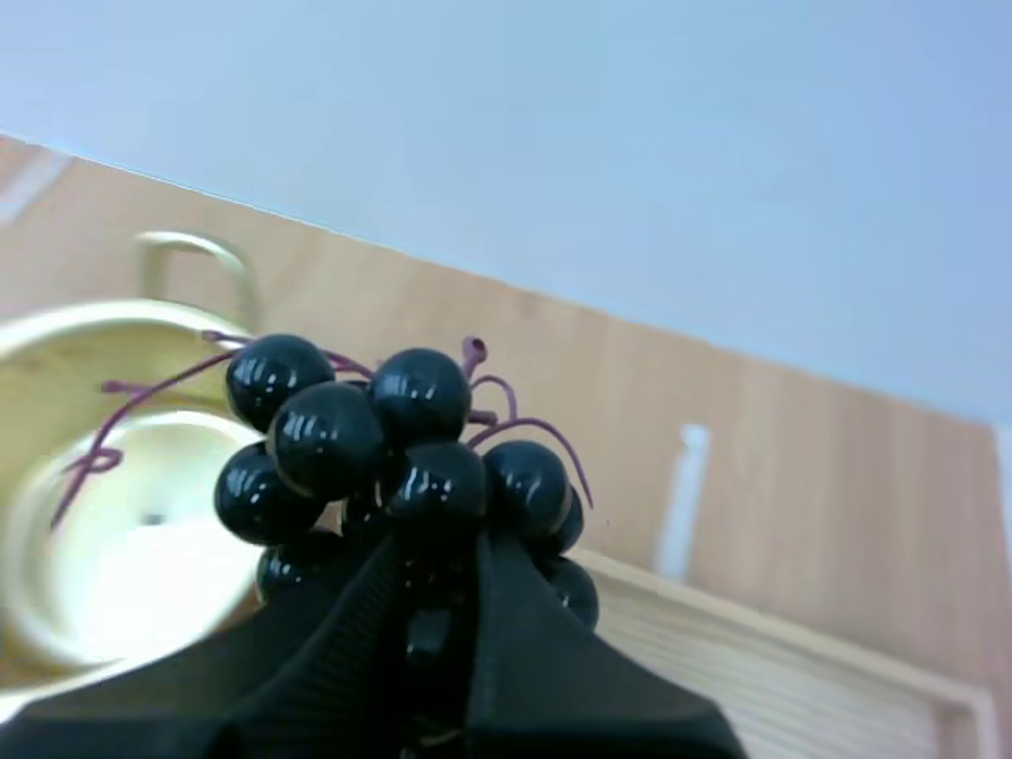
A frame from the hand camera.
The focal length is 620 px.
A gripper closing on one of the grapes needs an opening of about 1.9 cm.
Of the wooden tray and the grapes, the one in front from the camera's view is the grapes.
